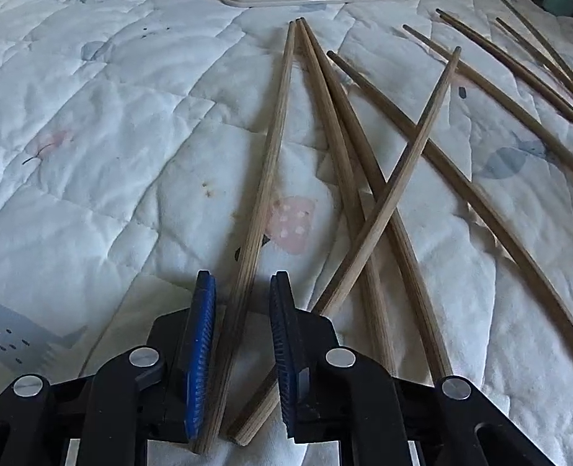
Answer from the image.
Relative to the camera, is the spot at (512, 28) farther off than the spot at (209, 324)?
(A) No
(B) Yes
(B)

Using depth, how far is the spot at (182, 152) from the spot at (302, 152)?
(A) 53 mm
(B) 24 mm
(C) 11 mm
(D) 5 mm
(A)

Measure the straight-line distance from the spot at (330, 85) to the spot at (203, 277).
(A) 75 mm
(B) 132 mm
(B)

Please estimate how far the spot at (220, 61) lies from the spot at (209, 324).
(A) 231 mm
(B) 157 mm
(B)

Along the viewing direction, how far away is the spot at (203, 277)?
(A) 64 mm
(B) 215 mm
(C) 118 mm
(C)

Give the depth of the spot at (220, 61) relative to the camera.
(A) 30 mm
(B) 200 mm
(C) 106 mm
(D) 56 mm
(B)

